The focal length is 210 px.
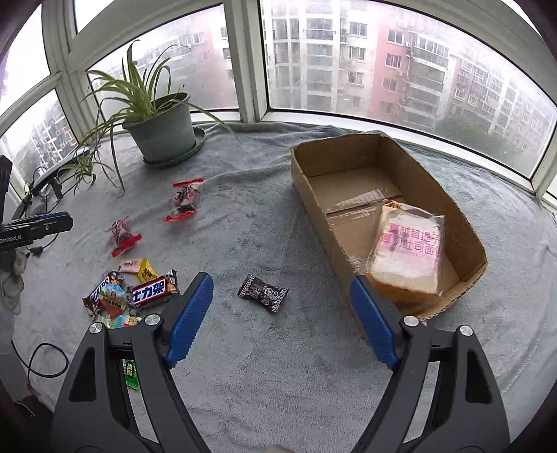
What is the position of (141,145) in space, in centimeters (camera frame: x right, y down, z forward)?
(-26.6, -14.5, 33.3)

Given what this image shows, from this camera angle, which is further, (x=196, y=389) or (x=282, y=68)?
(x=282, y=68)

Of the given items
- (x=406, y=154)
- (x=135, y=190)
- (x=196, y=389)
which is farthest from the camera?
(x=135, y=190)

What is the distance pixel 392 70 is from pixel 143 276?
54.6cm

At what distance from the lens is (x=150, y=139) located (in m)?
0.323

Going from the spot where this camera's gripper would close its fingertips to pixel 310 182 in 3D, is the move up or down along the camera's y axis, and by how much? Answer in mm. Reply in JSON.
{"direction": "up", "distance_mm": 93}

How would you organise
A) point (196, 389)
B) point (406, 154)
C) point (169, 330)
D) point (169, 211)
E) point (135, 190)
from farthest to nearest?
1. point (135, 190)
2. point (169, 211)
3. point (406, 154)
4. point (196, 389)
5. point (169, 330)

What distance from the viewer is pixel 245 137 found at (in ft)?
1.371

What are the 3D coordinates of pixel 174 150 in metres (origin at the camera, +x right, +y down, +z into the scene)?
(-0.203, -0.136, 0.364)

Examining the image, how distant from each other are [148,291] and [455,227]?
1.227 feet

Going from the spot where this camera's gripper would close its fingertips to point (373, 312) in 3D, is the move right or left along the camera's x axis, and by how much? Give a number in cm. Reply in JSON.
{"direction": "right", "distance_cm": 3.8}

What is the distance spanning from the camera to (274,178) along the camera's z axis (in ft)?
1.081

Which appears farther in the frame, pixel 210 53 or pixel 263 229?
pixel 210 53

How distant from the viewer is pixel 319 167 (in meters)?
0.311

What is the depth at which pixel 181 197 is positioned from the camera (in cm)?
28.0

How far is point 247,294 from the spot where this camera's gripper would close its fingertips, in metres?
0.100

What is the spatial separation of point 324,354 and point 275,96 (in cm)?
48.1

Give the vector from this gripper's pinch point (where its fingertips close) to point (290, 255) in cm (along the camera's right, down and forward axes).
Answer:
(1.1, 0.4, 11.5)

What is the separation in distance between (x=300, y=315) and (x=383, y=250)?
10.6cm

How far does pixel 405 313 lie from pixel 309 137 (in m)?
0.352

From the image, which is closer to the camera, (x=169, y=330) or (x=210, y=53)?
(x=169, y=330)

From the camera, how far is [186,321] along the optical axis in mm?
73

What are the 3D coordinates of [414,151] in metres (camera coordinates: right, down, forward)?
(0.283, -0.144, 0.371)

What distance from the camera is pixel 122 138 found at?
1.724ft

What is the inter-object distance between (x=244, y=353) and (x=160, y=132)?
1.204 feet

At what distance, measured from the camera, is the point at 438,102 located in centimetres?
31.2

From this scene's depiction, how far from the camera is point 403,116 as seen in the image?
0.373m
